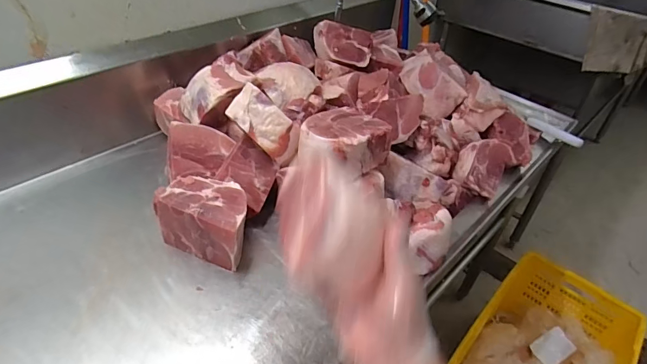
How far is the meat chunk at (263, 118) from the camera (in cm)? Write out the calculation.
Edges: (229, 104), (287, 157)
Physical size ~ 14.1 cm
Size in the image = sqrt((287 - 229)**2 + (157 - 104)**2) = 79 px
Focal length ~ 400 px
Depth = focal length * physical size / size in the image = 400 * 14.1 / 79 = 71.4 cm
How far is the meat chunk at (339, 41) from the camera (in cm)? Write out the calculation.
Edges: (313, 37), (371, 49)
Physical size ~ 15.1 cm
Size in the image = sqrt((371 - 313)**2 + (49 - 37)**2) = 59 px
Depth = focal length * physical size / size in the image = 400 * 15.1 / 59 = 102.4 cm
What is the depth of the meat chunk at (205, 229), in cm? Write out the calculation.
Edges: (230, 181), (230, 271)
Physical size ~ 15.0 cm
Size in the image = 271 - 181 = 90 px
Depth = focal length * physical size / size in the image = 400 * 15.0 / 90 = 66.7 cm
